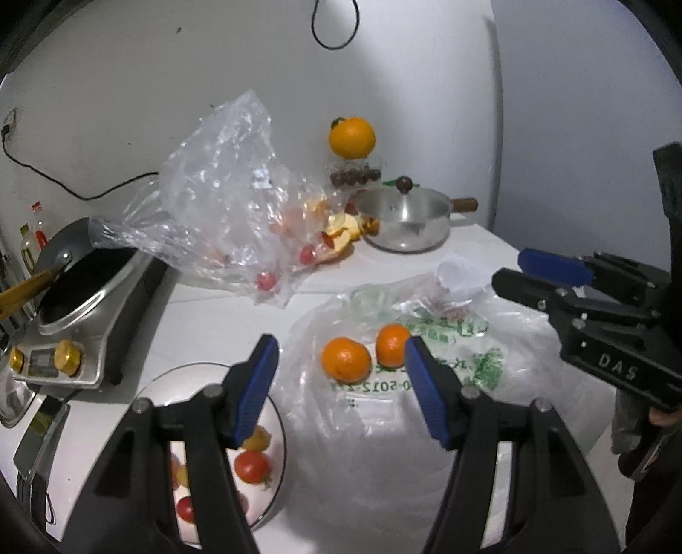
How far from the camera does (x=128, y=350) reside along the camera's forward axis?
273 mm

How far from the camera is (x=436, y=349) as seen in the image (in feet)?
0.794

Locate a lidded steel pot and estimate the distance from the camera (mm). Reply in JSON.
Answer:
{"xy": [405, 222], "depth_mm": 367}

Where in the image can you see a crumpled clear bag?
(222,192)

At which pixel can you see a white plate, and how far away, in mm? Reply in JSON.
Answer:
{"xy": [273, 409], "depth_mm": 180}

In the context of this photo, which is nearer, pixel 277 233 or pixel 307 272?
pixel 277 233

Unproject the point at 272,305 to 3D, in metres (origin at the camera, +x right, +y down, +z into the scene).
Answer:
(-0.088, 0.040, 0.336)

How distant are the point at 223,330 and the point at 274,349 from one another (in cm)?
23.2

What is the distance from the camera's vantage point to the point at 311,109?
1.678ft

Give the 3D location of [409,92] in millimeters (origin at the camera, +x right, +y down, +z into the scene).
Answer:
(184, -476, 540)

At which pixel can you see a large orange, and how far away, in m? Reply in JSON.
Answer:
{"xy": [352, 139], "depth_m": 0.460}

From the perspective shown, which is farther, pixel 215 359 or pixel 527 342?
pixel 215 359

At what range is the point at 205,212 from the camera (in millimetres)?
293

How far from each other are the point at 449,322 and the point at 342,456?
0.582 ft

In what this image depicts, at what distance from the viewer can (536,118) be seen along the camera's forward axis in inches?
13.60

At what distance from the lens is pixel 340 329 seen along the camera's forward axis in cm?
24.0

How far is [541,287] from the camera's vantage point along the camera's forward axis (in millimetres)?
108

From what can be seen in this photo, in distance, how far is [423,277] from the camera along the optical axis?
0.242 metres

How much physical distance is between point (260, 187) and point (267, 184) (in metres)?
0.012

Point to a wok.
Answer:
[81, 290]

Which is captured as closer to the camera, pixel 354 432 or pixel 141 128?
pixel 354 432

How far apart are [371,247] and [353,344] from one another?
9.52 inches
